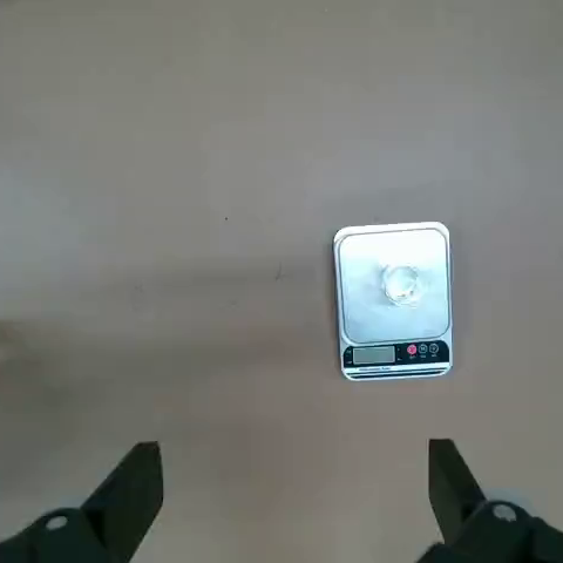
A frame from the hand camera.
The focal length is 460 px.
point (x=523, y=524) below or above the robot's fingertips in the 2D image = below
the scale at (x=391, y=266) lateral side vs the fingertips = right
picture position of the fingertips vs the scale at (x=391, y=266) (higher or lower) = lower
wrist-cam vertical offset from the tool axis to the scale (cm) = up: 2.7
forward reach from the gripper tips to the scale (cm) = 41.8
